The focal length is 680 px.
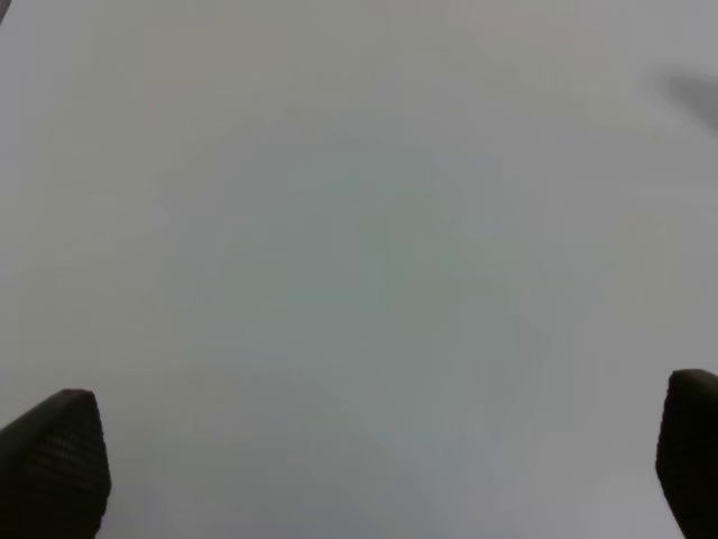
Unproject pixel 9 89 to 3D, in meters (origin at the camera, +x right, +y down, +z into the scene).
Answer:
(-0.250, -0.128, 0.489)

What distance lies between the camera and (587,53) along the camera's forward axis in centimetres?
54.7

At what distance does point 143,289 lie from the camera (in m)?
0.41

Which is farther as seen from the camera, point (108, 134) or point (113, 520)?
point (108, 134)

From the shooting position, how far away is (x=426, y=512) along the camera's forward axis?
0.35 m

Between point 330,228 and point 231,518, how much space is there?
0.607ft

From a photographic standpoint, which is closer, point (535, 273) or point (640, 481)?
point (640, 481)

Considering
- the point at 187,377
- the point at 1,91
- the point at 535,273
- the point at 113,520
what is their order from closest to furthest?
the point at 113,520 < the point at 187,377 < the point at 535,273 < the point at 1,91

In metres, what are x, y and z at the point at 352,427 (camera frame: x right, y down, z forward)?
(-0.005, 0.085, 0.371)

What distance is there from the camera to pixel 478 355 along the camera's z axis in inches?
15.70

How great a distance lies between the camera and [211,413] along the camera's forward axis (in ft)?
1.22

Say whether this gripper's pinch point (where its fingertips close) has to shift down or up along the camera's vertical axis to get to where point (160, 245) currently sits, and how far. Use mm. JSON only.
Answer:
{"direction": "up", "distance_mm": 44}

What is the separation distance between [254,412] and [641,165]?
1.041ft

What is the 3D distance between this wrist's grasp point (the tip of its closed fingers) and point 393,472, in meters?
0.25

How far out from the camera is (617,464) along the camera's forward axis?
0.37m

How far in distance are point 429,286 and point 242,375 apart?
0.12m

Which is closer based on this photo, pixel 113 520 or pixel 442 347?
pixel 113 520

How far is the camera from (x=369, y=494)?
1.158 ft

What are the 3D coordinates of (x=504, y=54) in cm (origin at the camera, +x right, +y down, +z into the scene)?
(11.1, -17.0, 54.1)

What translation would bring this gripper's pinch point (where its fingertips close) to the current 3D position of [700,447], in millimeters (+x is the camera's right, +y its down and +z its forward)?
(49, -1, -13)

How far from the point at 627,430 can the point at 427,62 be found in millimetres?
306

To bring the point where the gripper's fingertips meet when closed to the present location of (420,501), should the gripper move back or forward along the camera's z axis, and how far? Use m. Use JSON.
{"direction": "forward", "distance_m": 0.233}

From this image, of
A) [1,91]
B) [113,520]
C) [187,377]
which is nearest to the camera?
[113,520]

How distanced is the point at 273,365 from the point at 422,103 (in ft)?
0.77

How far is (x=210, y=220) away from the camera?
43.9 centimetres

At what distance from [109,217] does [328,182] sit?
14.2cm

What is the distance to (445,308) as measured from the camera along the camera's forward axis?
1.360ft
